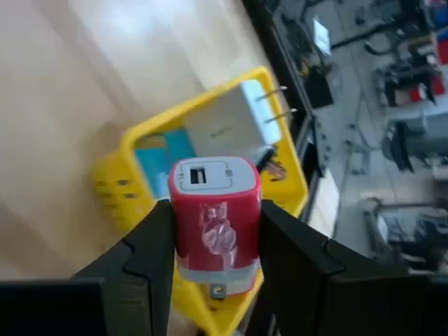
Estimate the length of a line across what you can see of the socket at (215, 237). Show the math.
Real size ~ 4.8 cm
Edge pixels: (215, 157), (215, 295)
Apparent size = 295 - 157 = 138 px
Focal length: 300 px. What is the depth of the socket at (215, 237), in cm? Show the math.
Depth = focal length * real size / apparent size = 300 * 4.8 / 138 = 10.4 cm
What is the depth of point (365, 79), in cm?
399.3
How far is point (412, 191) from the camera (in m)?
4.008
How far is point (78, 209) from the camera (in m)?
0.162
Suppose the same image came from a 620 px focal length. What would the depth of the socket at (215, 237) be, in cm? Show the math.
Depth = focal length * real size / apparent size = 620 * 4.8 / 138 = 21.6 cm
